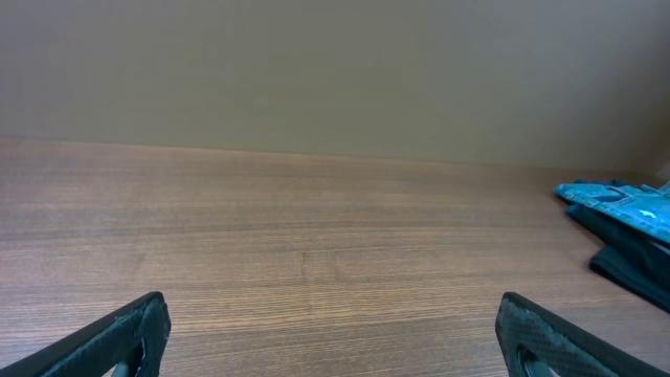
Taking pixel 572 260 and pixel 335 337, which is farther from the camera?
pixel 572 260

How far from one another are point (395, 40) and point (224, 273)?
44.7 cm

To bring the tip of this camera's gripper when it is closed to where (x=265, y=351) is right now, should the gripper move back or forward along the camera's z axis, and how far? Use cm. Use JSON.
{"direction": "forward", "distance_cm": 17.7}

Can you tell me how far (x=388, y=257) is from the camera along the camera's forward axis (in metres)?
0.403

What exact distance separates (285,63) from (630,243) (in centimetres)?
57.9

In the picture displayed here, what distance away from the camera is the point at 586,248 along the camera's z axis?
1.614 ft

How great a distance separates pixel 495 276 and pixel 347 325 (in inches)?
8.02

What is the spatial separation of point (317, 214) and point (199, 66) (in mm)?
293

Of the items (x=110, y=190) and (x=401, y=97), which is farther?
(x=401, y=97)

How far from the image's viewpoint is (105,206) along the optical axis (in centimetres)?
39.9

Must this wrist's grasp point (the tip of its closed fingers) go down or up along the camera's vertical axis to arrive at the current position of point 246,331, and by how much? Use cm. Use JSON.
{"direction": "down", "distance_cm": 8.5}

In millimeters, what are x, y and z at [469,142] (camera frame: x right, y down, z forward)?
(274, -96, 695)

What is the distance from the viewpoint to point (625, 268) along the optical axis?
448 millimetres

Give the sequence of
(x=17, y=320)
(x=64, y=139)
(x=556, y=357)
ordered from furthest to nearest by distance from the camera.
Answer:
1. (x=64, y=139)
2. (x=17, y=320)
3. (x=556, y=357)

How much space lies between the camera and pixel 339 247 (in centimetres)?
40.4

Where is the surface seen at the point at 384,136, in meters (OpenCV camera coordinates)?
(0.093, -0.101, 0.647)

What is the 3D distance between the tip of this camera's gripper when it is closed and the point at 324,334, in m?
0.220

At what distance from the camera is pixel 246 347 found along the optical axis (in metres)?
0.272

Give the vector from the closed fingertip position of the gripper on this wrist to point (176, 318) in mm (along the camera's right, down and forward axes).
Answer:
(-133, 75, 189)

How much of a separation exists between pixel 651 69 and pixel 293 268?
0.834 meters

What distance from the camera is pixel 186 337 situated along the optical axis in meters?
0.271

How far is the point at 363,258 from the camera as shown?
394mm

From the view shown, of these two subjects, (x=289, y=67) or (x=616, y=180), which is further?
(x=616, y=180)

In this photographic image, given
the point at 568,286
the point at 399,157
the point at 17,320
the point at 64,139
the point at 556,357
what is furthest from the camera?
the point at 399,157

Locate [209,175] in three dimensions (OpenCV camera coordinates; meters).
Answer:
(-0.186, -0.021, 0.502)

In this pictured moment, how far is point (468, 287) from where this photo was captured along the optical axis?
379 millimetres

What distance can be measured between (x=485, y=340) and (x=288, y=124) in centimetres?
43.9
